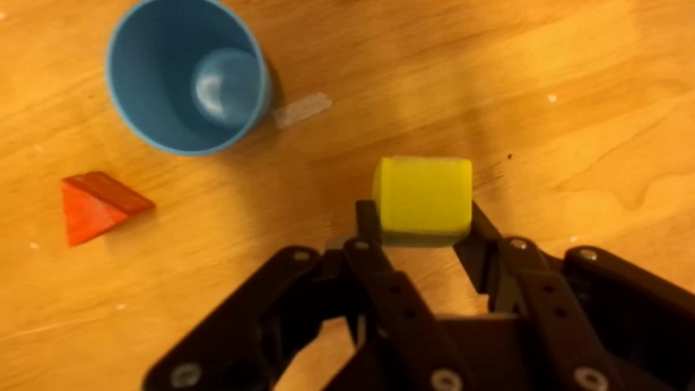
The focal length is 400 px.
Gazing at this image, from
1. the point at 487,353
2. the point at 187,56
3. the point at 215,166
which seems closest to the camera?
the point at 487,353

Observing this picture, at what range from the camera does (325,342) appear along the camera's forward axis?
1.076 ft

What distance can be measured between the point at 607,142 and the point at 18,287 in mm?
468

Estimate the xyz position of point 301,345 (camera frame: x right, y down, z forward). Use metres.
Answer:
(-0.014, 0.044, 0.117)

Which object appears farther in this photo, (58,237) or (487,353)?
(58,237)

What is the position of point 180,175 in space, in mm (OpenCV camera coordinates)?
(-127, -17, 300)

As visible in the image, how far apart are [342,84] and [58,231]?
0.808 ft

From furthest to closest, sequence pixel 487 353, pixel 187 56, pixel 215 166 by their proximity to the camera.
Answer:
1. pixel 215 166
2. pixel 187 56
3. pixel 487 353

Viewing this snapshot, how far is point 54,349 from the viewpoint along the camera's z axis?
329mm

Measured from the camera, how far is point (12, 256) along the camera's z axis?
313 millimetres

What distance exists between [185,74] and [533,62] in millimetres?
244

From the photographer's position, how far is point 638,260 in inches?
12.16

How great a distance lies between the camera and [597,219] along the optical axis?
0.986ft

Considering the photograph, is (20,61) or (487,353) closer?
(487,353)

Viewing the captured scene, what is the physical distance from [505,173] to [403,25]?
0.13 m

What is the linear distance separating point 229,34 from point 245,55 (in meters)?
0.03

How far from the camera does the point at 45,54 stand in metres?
0.28

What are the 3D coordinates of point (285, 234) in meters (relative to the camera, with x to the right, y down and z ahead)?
(-0.050, 0.029, 0.308)

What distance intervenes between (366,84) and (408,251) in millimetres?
132

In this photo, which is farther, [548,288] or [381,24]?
[381,24]

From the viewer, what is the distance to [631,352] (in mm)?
108

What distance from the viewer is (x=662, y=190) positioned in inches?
11.80

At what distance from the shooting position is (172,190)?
0.993 ft
